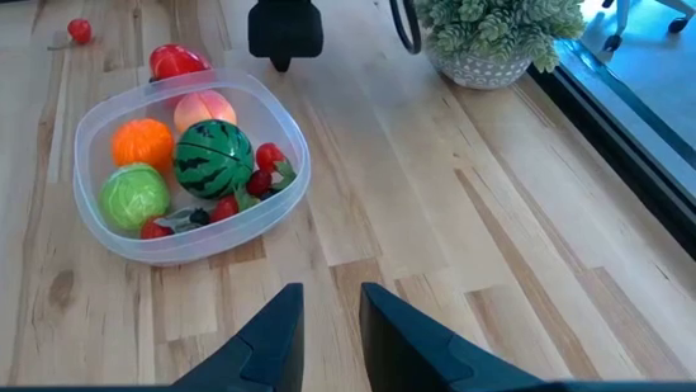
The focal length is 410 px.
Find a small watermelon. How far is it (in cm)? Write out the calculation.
Pixel: (212, 151)
Edges: (213, 119), (213, 198)
Size in pixels = 198 - 119 = 79 px
Physical size ≈ 5.8 cm
Distance = focal length × physical size / size in pixels = 410 × 5.8 / 79 = 30.1 cm
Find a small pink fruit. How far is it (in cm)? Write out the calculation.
Pixel: (204, 105)
Edges: (174, 115), (230, 105)
Size in pixels = √((230 - 174)² + (115 - 105)²) = 57 px
Physical size ≈ 4.7 cm
Distance = focal length × physical size / size in pixels = 410 × 4.7 / 57 = 33.8 cm
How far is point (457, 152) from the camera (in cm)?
38.4
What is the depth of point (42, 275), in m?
0.309
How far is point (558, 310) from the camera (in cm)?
29.6
